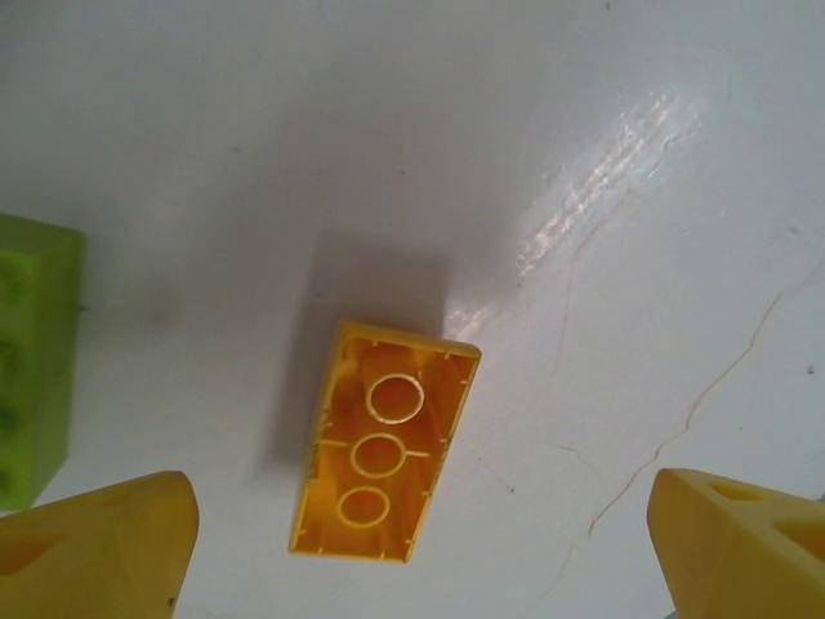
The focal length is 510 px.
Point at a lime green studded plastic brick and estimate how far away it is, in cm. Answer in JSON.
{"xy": [41, 254], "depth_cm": 9.7}
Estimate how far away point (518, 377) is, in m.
0.14
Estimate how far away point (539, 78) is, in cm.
11.3
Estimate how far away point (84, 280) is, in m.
0.12
